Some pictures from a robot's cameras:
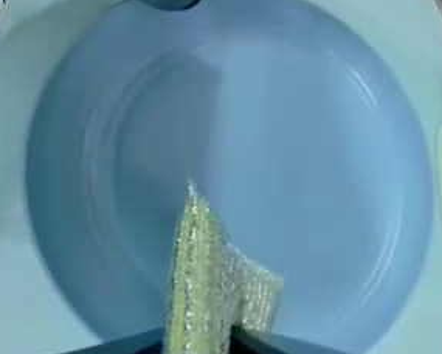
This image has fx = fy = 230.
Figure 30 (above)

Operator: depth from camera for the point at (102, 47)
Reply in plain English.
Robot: Relative to the camera, the point at (102, 47) sits at a depth of 13.6 cm.
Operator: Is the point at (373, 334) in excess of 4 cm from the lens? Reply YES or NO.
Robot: YES
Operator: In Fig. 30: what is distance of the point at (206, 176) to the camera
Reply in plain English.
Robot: The point at (206, 176) has a depth from the camera of 13.7 cm.
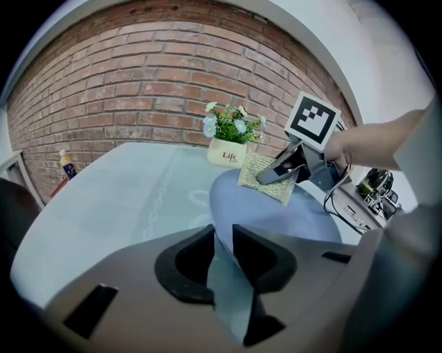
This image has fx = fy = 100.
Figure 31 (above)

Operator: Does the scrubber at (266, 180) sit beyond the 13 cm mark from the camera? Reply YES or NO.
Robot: YES
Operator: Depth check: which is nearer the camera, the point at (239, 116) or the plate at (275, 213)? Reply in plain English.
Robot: Of the point at (239, 116) and the plate at (275, 213), the camera is closer to the plate at (275, 213).
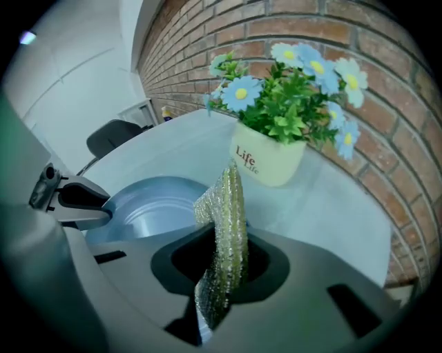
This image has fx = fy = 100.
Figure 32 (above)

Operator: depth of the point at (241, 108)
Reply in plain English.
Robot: The picture puts the point at (241, 108) at a depth of 8.0 cm.
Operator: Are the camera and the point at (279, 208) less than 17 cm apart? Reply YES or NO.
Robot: YES
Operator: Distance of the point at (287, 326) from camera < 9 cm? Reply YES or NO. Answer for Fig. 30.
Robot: NO
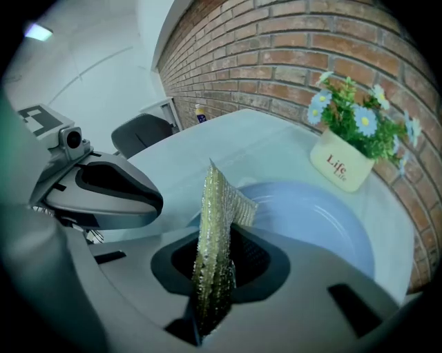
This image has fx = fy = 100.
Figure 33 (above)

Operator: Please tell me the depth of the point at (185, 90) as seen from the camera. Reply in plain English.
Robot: The depth of the point at (185, 90) is 87.2 cm.
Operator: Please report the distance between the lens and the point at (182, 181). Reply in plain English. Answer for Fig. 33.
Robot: The range from the camera to the point at (182, 181) is 18.7 cm.
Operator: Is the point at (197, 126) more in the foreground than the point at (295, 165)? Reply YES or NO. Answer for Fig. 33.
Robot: NO
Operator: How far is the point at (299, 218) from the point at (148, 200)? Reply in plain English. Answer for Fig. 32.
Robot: Between the point at (299, 218) and the point at (148, 200), the distance is 22.6 cm.
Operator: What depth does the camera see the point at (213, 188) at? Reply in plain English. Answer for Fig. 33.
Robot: Relative to the camera, the point at (213, 188) sits at a depth of 8.8 cm.
